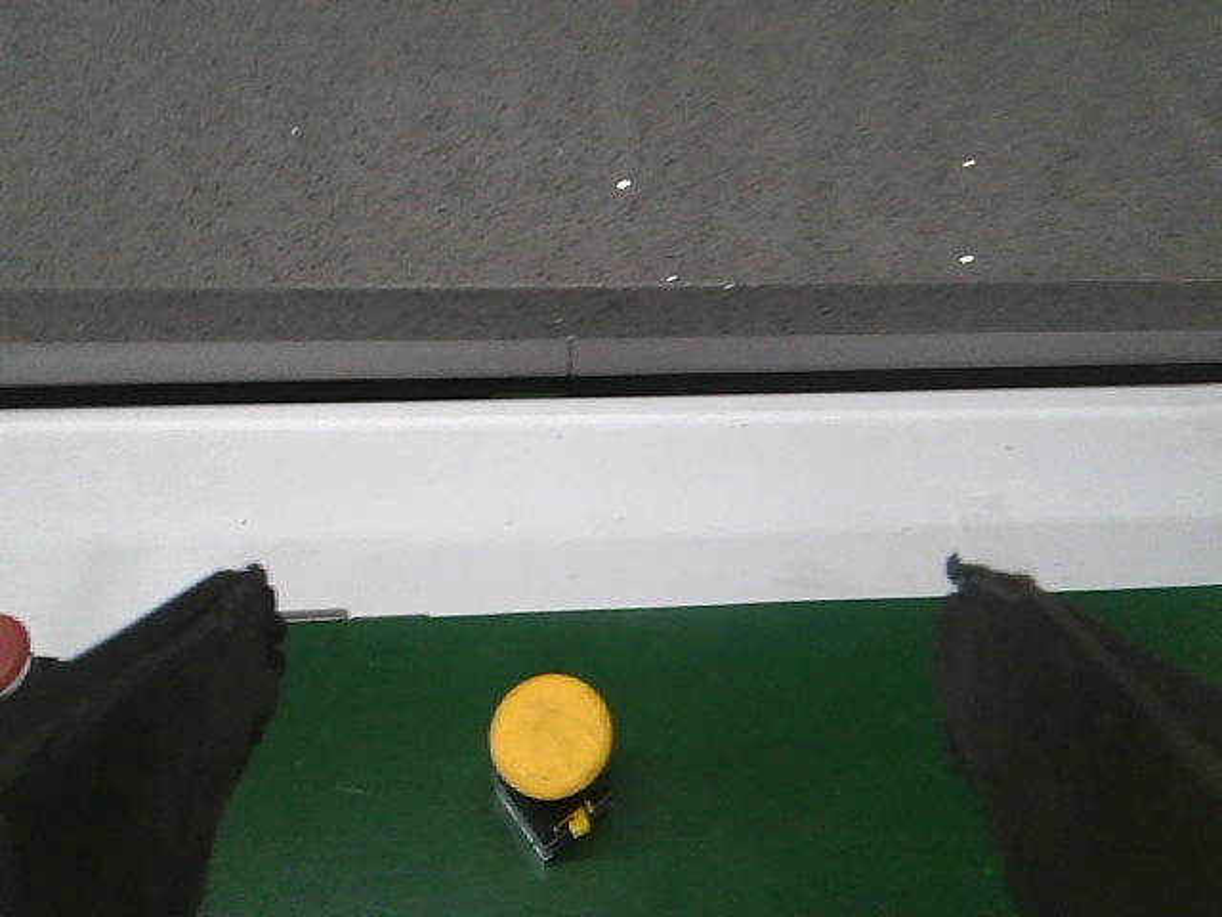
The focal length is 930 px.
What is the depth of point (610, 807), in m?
0.344
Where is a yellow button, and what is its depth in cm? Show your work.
Position in the image: (548, 736)
Edge pixels: (550, 675), (550, 799)
Apparent size = 799 − 675 = 124 px
Real size ≈ 3.8 cm
Depth = focal length × real size / apparent size = 930 × 3.8 / 124 = 28.5 cm
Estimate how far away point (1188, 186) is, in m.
0.538
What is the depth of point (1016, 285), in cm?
48.8
